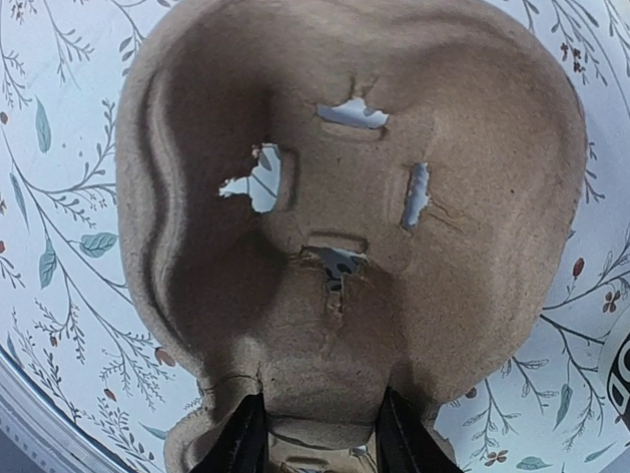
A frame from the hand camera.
Query: closer to camera: the spot at pixel <392, 386> or the spot at pixel <142, 178>?
(1) the spot at pixel <142, 178>
(2) the spot at pixel <392, 386>
Result: (1)
Query: Could you tell me how far apart the spot at pixel <433, 55> and the spot at pixel <489, 414> really are?
(1) 10 cm
(2) 6 cm
(3) 15 cm
(4) 24 cm
Result: (3)
Query: So how far away from us is the spot at pixel <433, 55> in this picture?
(1) 7 cm
(2) 10 cm
Result: (1)
